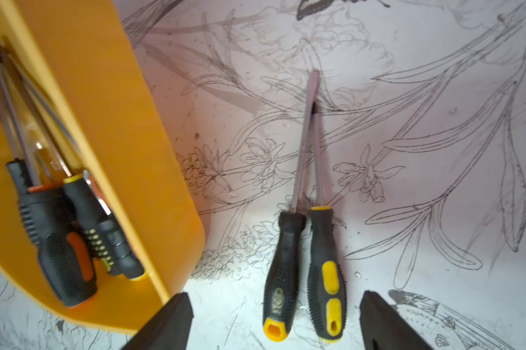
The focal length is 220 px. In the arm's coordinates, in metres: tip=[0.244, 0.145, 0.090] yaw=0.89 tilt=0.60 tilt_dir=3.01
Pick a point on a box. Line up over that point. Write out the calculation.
Box: pixel (99, 104)
Going straight down, the gripper lands at: (307, 259)
Gap right in the image ≈ -0.087 m
Gap up in the image ≈ 0.084 m
Image right, in the arm's axes = (cos(yaw), sin(yaw)) = (cos(0.89), sin(0.89)) = (0.629, 0.777)
Image up, in the arm's axes = (-sin(yaw), cos(yaw)) = (-0.777, 0.629)
Move = gap right × image right + gap up × image up = -0.087 × (0.629, 0.777) + 0.084 × (-0.777, 0.629) = (-0.120, -0.015) m
Target = tip + move = (0.244, 0.145) + (-0.120, -0.015) = (0.124, 0.130) m
Length of the move = √((-0.120)² + (-0.015)²) = 0.121 m
Already lined up (within 0.02 m)? 0.121 ≥ 0.02, so no
